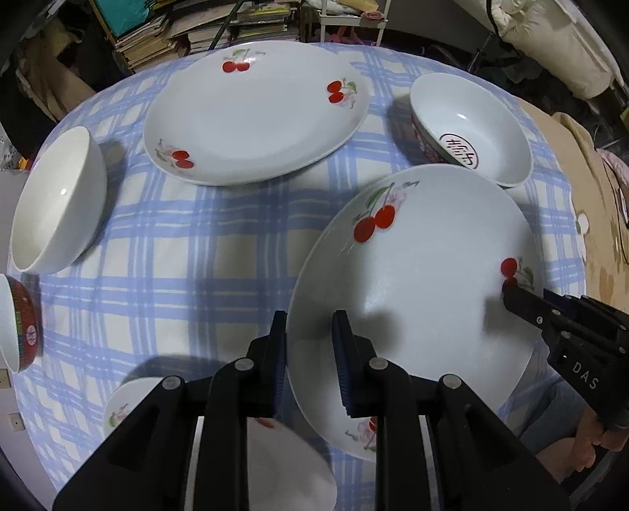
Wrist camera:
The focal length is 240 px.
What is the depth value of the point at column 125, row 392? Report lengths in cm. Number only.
11.9

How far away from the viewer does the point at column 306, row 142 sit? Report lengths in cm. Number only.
17.7

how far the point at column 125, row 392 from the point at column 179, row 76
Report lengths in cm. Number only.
28.9

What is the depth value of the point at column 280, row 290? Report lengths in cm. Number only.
15.3

